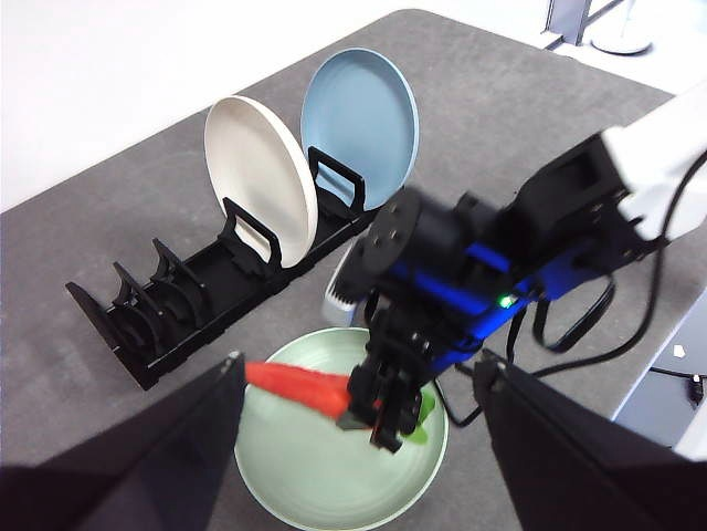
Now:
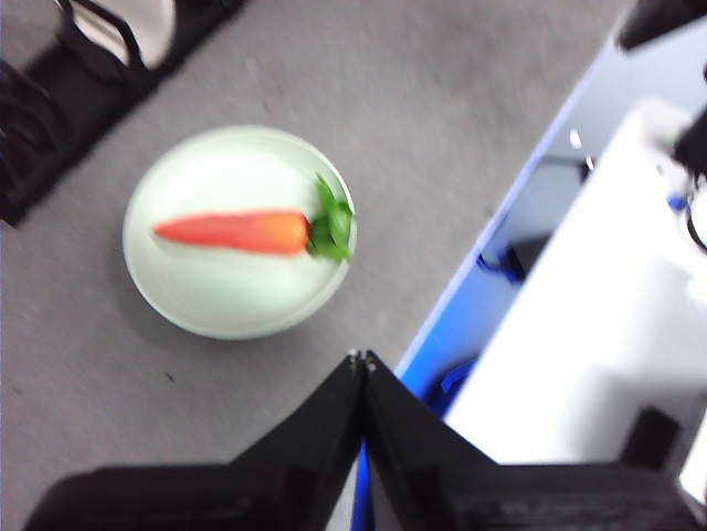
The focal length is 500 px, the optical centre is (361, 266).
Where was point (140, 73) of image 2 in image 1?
[277, 272]
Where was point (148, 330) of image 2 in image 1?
[237, 513]
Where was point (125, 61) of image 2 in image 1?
[267, 261]
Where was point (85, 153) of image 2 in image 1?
[219, 333]
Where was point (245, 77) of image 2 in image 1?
hidden
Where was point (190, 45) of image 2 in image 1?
[320, 253]
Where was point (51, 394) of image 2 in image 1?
out of view
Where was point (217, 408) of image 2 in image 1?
out of view
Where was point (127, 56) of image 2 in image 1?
[269, 258]
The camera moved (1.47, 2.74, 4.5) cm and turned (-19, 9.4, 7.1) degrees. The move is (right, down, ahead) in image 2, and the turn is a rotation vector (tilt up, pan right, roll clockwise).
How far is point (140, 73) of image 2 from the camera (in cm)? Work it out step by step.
Same point in image 1: (277, 272)
Lens distortion: small
With the camera's turn undone = (277, 272) rotated by (19, -9.4, -7.1) degrees = (173, 114)
Disparity in y = 114 − 73 = 41 px
Pixels from centre = 114 − 266 = -152 px
Depth = (focal length × move down − pixels from centre × move ahead) / disparity = (500 × 2.74 − (-152) × 4.5) / 41 = (1370 − (-684)) / 41 = 2054 / 41 = 50.1 cm
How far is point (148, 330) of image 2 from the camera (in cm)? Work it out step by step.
Same point in image 1: (237, 513)
Lens distortion: small
With the camera's turn undone = (237, 513) rotated by (19, -9.4, -7.1) degrees = (184, 354)
Disparity in x = 184 − 148 = 36 px
Pixels from centre = 184 − 361 = -177 px
Depth = (focal length × move right − pixels from centre × move ahead) / disparity = (500 × 1.47 − (-177) × 4.5) / 36 = (735 − (-796.5)) / 36 = 1531.5 / 36 = 42.5 cm
